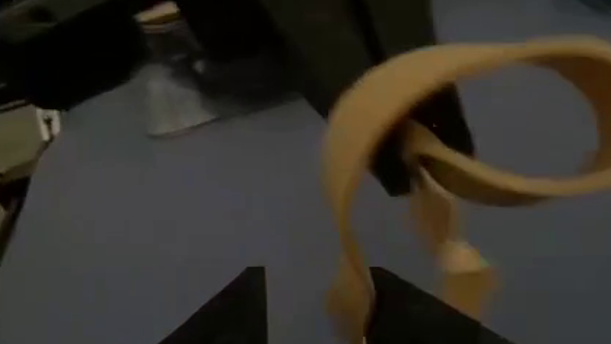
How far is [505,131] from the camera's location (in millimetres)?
291

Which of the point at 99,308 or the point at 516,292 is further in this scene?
the point at 99,308

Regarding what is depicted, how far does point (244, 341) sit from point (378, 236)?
0.18m

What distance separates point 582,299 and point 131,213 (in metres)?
0.25

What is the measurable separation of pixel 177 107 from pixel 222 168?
0.11 meters

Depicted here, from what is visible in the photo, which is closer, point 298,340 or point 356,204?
point 298,340

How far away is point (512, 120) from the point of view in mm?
298

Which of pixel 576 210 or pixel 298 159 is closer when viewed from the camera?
pixel 576 210

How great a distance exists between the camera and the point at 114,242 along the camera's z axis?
0.930 ft

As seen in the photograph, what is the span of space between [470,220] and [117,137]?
0.927ft

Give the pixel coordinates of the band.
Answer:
(344, 182)

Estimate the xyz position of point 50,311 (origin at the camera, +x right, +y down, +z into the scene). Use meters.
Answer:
(-0.141, 0.077, 0.249)

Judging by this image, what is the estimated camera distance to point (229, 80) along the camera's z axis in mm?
411

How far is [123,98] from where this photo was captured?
0.44 metres

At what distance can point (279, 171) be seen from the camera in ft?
1.00

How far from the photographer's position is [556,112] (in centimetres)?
29.5

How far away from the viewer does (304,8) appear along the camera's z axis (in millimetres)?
91

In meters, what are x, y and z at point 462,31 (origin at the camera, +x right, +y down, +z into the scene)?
(0.126, -0.113, 0.400)
